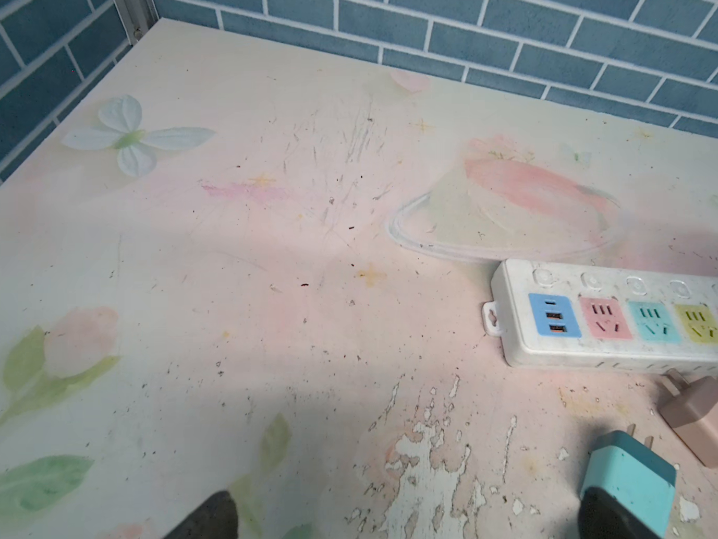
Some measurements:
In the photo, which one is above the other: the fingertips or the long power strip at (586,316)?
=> The long power strip at (586,316)
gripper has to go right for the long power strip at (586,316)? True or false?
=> True
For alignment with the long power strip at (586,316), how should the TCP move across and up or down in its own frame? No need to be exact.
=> 5 inches right, then 2 inches down
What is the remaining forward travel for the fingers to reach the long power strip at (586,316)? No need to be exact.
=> Approximately 7 inches
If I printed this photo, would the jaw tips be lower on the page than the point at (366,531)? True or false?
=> False
